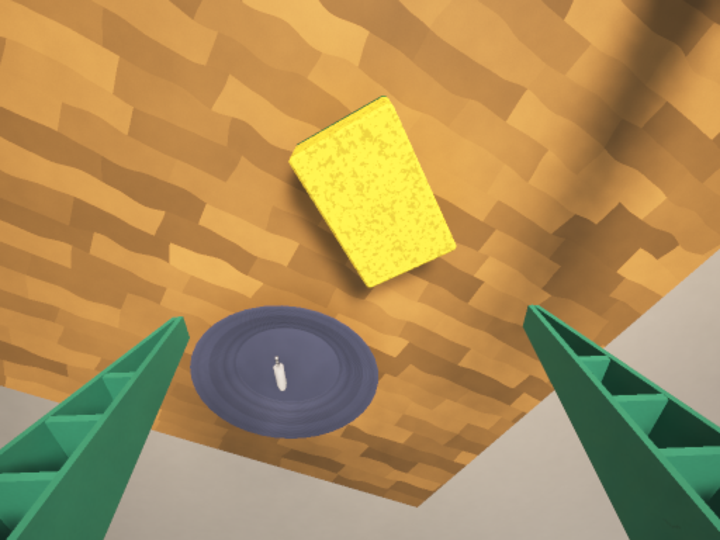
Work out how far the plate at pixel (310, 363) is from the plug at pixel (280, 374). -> 1.2 inches
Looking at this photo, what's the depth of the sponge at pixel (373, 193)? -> 10.1 inches
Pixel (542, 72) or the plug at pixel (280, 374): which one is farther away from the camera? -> the plug at pixel (280, 374)
